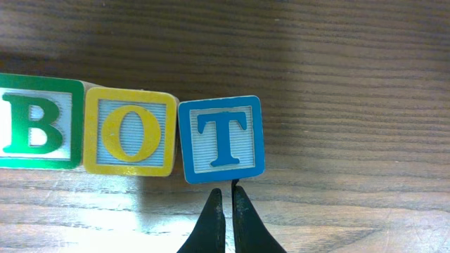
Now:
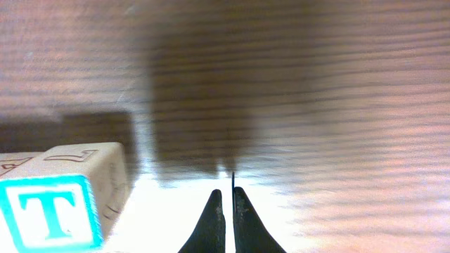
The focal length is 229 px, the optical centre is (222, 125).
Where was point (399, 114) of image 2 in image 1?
[447, 95]
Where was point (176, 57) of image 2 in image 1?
[289, 26]
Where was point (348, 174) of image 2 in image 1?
[409, 144]
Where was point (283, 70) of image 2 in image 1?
[365, 48]
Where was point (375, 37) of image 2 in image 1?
[429, 32]
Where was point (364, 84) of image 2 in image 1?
[421, 67]
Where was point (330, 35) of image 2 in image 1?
[399, 27]
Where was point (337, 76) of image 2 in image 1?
[402, 59]
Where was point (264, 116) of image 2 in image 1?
[349, 84]
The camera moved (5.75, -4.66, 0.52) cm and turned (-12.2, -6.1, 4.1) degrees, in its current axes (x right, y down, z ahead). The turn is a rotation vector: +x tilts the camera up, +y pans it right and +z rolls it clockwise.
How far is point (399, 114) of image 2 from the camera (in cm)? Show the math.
In image 1: (447, 95)
Lens distortion: small
Without the rotation = (447, 95) rotated by (12.2, 6.1, -4.1) degrees = (514, 15)
Shift in x = 514 - 399 = 115 px
Pixels from centre = 514 - 222 = 292 px
Depth = (focal length * move right - pixels from centre * move ahead) / shift = (229 * 5.75 - 292 * 0.52) / 115 = (1316.75 - 151.84) / 115 = 1164.91 / 115 = 10.1 cm
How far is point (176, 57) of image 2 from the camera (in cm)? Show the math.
In image 1: (289, 26)
Lens distortion: small
Without the rotation = (289, 26) rotated by (12.2, 6.1, -4.1) degrees = (317, -51)
Shift in x = 317 - 176 = 141 px
Pixels from centre = 317 - 222 = 95 px
Depth = (focal length * move right - pixels from centre * move ahead) / shift = (229 * 5.75 - 95 * 0.52) / 141 = (1316.75 - 49.4) / 141 = 1267.35 / 141 = 9.0 cm
